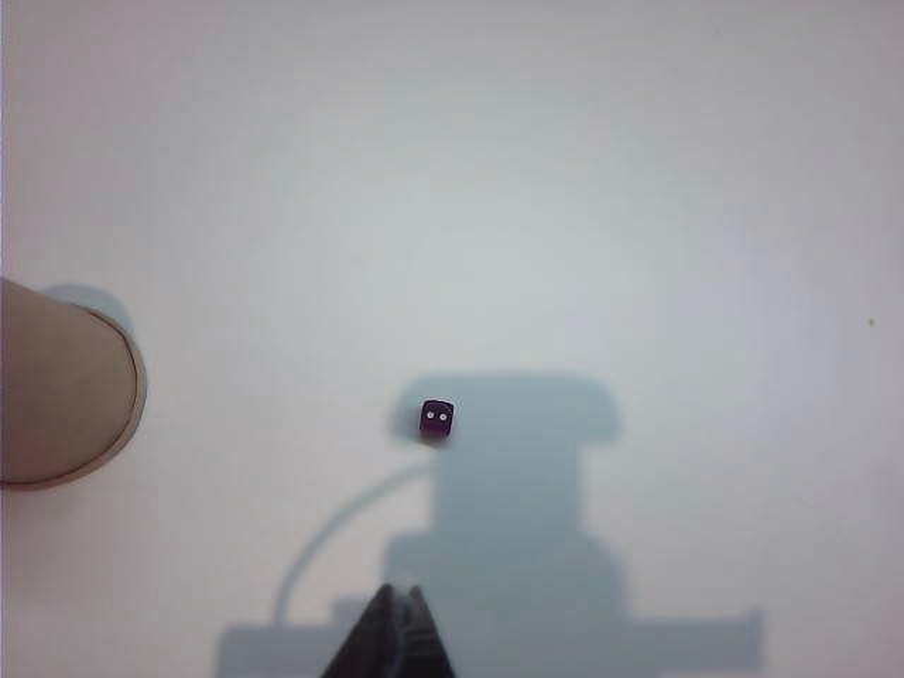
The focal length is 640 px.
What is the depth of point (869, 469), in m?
0.256
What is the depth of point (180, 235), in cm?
27.5
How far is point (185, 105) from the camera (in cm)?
29.3
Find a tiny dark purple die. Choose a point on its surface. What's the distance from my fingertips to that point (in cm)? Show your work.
Where the fingertips would meet: at (400, 587), depth ≈ 9.6 cm
Tiny dark purple die: at (434, 413), depth ≈ 24.5 cm
Ahead = object depth − fingertip depth = 24.5 − 9.6 = 14.9 cm
Right of the fingertips ≈ -0.1 cm
Down from the fingertips ≈ -0.8 cm
Straight-line distance = √(ahead² + right² + down²) = √(14.9² + (-0.1)² + (-0.8)²) = 14.9 cm
